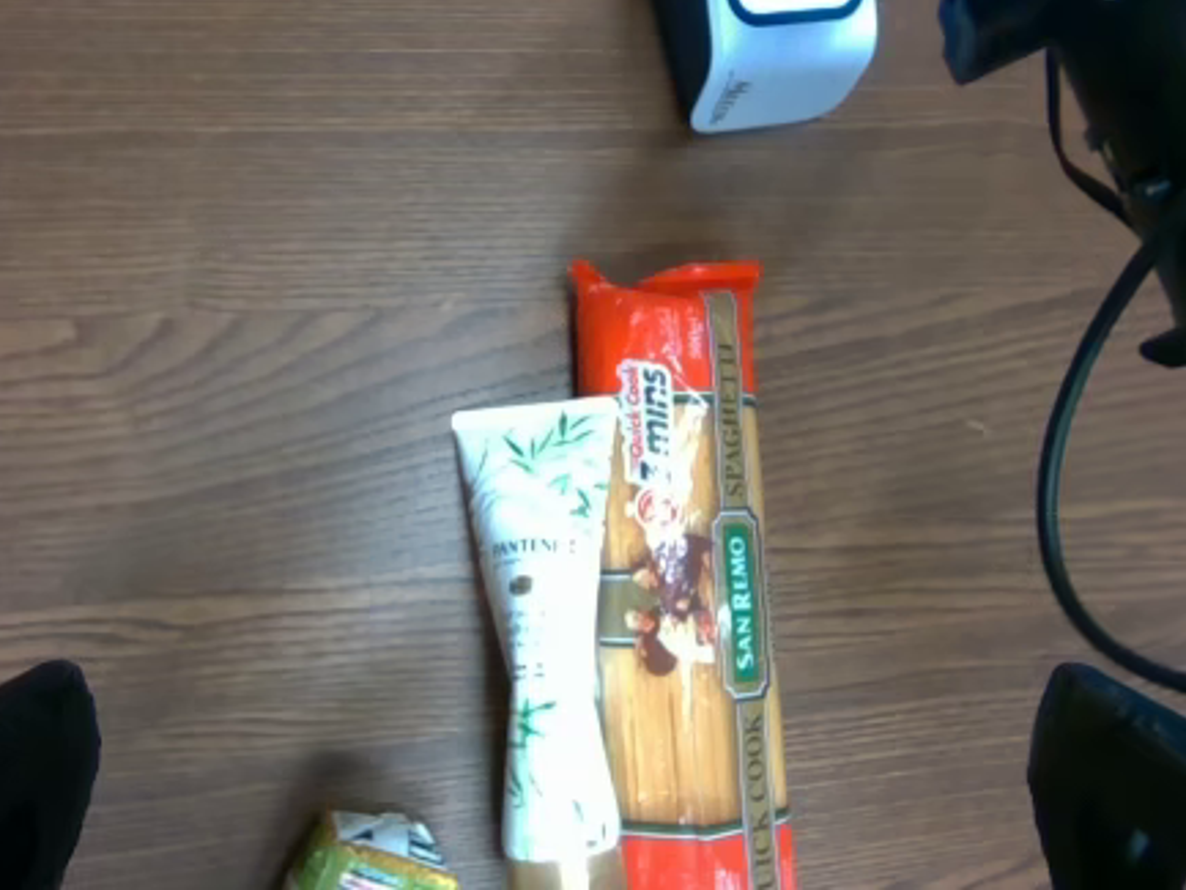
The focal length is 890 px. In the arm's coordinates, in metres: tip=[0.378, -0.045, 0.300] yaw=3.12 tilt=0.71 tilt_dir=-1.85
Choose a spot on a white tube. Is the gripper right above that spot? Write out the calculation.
White tube: at (535, 450)
Where the gripper would land: (394, 626)
Gap right in the picture ≈ 0.055 m
Gap up in the picture ≈ 0.075 m
Picture right, in the arm's axes = (cos(yaw), sin(yaw)) = (cos(3.12), sin(3.12)) = (-1.000, 0.022)
Picture up, in the arm's axes = (-sin(yaw), cos(yaw)) = (-0.022, -1.000)
Move = gap right * picture right + gap up * picture up = 0.055 * (-1.000, 0.022) + 0.075 * (-0.022, -1.000) = (-0.057, -0.074) m
New position = tip + move = (0.378, -0.045) + (-0.057, -0.074) = (0.321, -0.119) m
Distance to move = sqrt((-0.057)^2 + (-0.074)^2) = 0.093 m
Lined up (within 0.02 m)? 0.093 >= 0.02, so no
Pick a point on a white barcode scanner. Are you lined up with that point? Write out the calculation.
White barcode scanner: at (768, 15)
Where the gripper would land: (394, 626)
Gap right in the picture ≈ 0.155 m
Gap up in the picture ≈ 0.280 m
Picture right, in the arm's axes = (cos(yaw), sin(yaw)) = (cos(3.12), sin(3.12)) = (-1.000, 0.022)
Picture up, in the arm's axes = (-sin(yaw), cos(yaw)) = (-0.022, -1.000)
Move = gap right * picture right + gap up * picture up = 0.155 * (-1.000, 0.022) + 0.280 * (-0.022, -1.000) = (-0.161, -0.277) m
New position = tip + move = (0.378, -0.045) + (-0.161, -0.277) = (0.217, -0.322) m
Distance to move = sqrt((-0.161)^2 + (-0.277)^2) = 0.320 m
Lined up (within 0.02 m)? 0.320 >= 0.02, so no
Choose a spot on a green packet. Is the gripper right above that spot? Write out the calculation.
Green packet: at (371, 850)
Where the gripper would land: (394, 626)
Gap right in the picture ≈ -0.006 m
Gap up in the picture ≈ -0.081 m
Picture right, in the arm's axes = (cos(yaw), sin(yaw)) = (cos(3.12), sin(3.12)) = (-1.000, 0.022)
Picture up, in the arm's axes = (-sin(yaw), cos(yaw)) = (-0.022, -1.000)
Move = gap right * picture right + gap up * picture up = -0.006 * (-1.000, 0.022) + (-0.081) * (-0.022, -1.000) = (0.008, 0.081) m
New position = tip + move = (0.378, -0.045) + (0.008, 0.081) = (0.386, 0.036) m
Distance to move = sqrt(0.008^2 + 0.081^2) = 0.081 m
Lined up (within 0.02 m)? 0.081 >= 0.02, so no
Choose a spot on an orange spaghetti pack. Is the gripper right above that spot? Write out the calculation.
Orange spaghetti pack: at (664, 329)
Where the gripper would land: (394, 626)
Gap right in the picture ≈ 0.111 m
Gap up in the picture ≈ 0.130 m
Picture right, in the arm's axes = (cos(yaw), sin(yaw)) = (cos(3.12), sin(3.12)) = (-1.000, 0.022)
Picture up, in the arm's axes = (-sin(yaw), cos(yaw)) = (-0.022, -1.000)
Move = gap right * picture right + gap up * picture up = 0.111 * (-1.000, 0.022) + 0.130 * (-0.022, -1.000) = (-0.114, -0.128) m
New position = tip + move = (0.378, -0.045) + (-0.114, -0.128) = (0.264, -0.173) m
Distance to move = sqrt((-0.114)^2 + (-0.128)^2) = 0.171 m
Lined up (within 0.02 m)? 0.171 >= 0.02, so no
